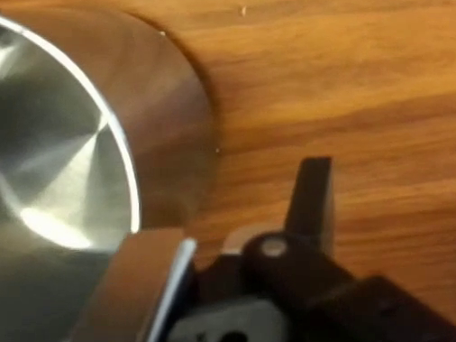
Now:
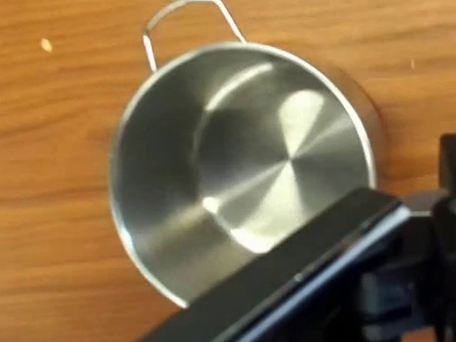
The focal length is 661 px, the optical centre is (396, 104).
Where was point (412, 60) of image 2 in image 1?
[245, 5]
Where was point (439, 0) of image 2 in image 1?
out of view
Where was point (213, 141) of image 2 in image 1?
out of view
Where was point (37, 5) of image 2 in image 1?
out of view
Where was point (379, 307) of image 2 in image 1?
on the gripper
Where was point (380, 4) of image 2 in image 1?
out of view
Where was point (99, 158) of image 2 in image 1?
out of view
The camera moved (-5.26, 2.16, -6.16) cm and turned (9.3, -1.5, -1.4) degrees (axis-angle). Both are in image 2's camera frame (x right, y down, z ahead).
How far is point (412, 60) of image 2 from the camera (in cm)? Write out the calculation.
Same point in image 1: (245, 5)
Lens distortion: small
With the camera's turn undone = (245, 5) rotated by (-9.3, 1.5, 1.4) degrees = (266, 110)
Shift in x = 266 - 412 = -146 px
Pixels from centre = 266 - 396 = -130 px
Depth = (focal length * move right - pixels from centre * move ahead) / shift = (661 * (-5.26) - (-130) * (-6.16)) / (-146) = (-3476.86 - 800.8) / (-146) = -4277.66 / (-146) = 29.3 cm
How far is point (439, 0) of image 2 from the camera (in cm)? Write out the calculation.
Same point in image 1: out of view, so can't triangulate
Estimated depth ≈ 29.1 cm
